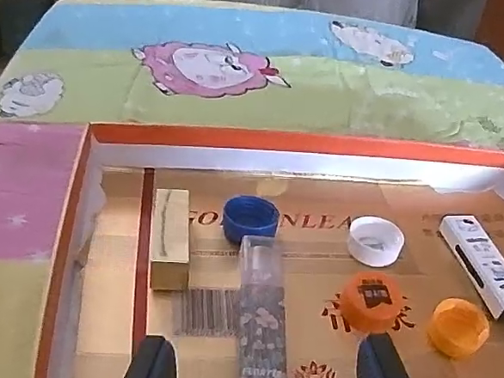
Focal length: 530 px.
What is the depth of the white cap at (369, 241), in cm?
29.8
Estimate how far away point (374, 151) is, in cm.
33.2
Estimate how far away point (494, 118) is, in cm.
46.4
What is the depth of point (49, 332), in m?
0.20
